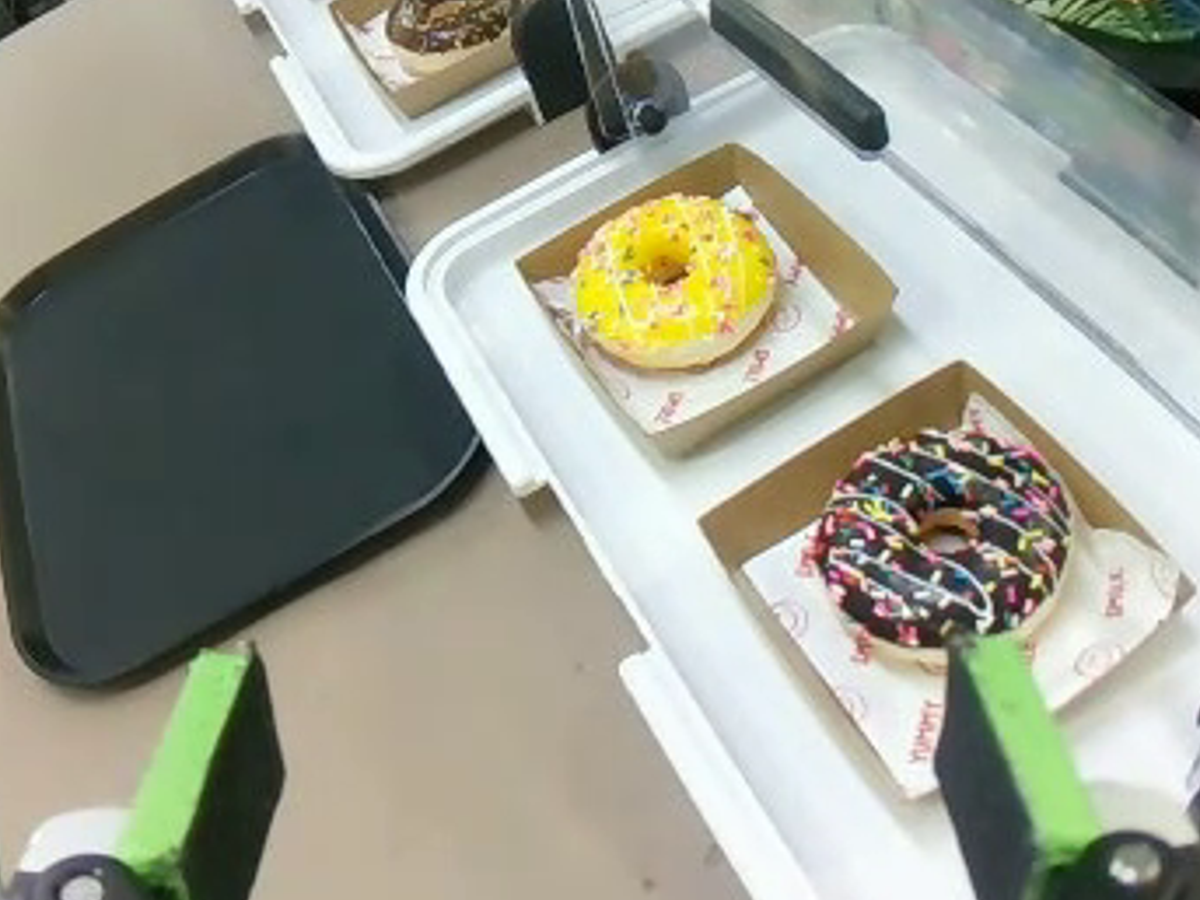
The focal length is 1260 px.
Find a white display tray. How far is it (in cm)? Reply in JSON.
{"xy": [855, 877], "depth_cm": 38.4}
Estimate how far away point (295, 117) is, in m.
0.827
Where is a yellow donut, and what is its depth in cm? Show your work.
Position in the image: (676, 274)
Edge pixels: (575, 283), (774, 283)
Size in the image = 774 - 575 = 199 px
Real size ≈ 9.2 cm
Depth = focal length × real size / size in the image = 1260 × 9.2 / 199 = 58.3 cm
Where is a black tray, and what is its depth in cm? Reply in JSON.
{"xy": [218, 404], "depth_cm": 65.3}
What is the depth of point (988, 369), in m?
0.517
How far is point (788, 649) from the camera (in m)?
0.453
